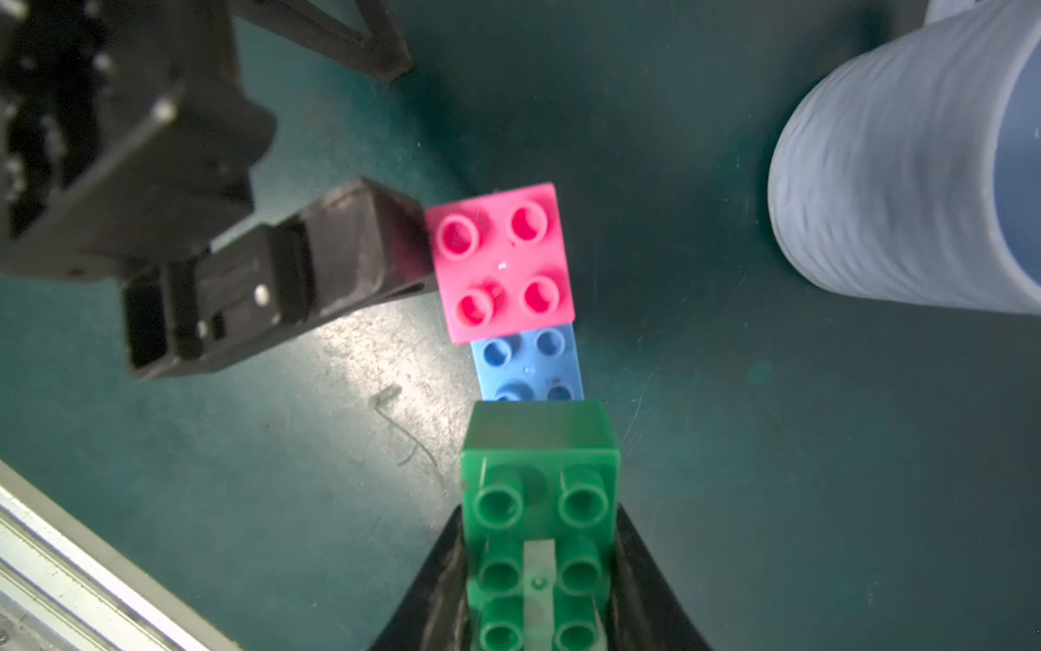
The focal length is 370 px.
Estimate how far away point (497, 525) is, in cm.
6.7
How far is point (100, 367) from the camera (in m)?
0.200
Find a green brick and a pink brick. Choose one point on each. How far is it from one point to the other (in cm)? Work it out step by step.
Green brick: at (540, 459), depth ≈ 6.8 cm
Pink brick: at (496, 238), depth ≈ 9.2 cm
Difference in the image plane ≈ 4.5 cm
Depth difference = 9.2 - 6.8 = 2.4 cm
Straight-line distance = √(difference in the image plane² + depth difference²) = √(4.5² + 2.4²) = 5.1 cm
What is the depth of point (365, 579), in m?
0.224
